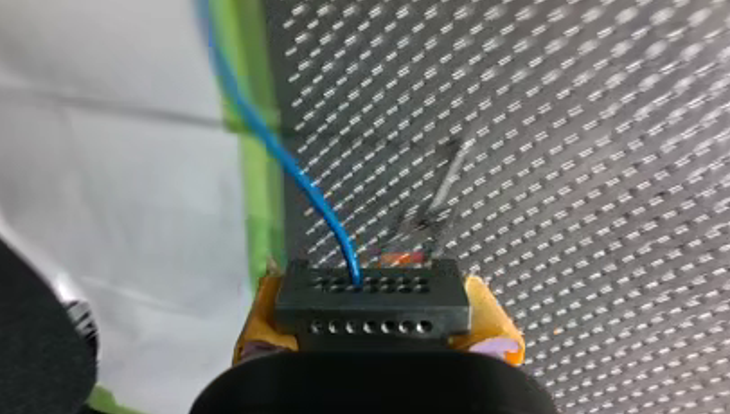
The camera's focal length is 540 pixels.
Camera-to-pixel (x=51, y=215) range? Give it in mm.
622 mm.

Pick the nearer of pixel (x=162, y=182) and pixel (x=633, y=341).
Should be pixel (x=633, y=341).

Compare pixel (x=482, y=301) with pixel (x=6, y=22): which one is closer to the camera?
That's pixel (x=482, y=301).

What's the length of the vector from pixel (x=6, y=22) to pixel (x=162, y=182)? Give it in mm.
roughly 202 mm

